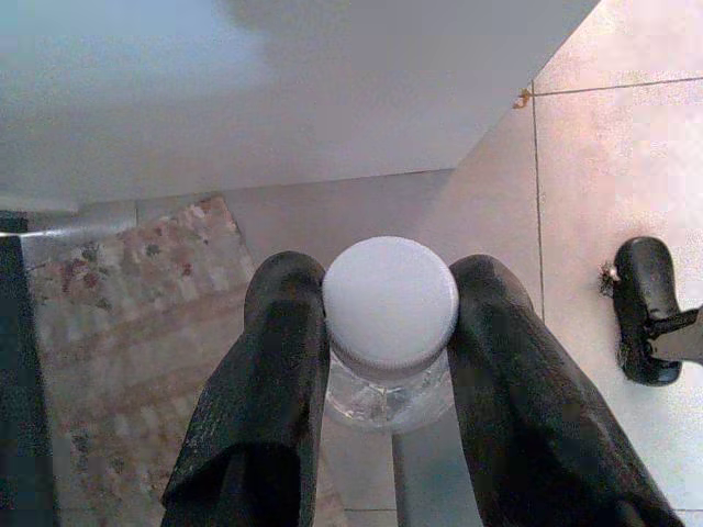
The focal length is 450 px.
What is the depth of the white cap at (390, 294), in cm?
8.9
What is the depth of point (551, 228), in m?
0.602
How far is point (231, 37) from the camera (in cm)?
17.8
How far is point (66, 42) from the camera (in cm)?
16.9
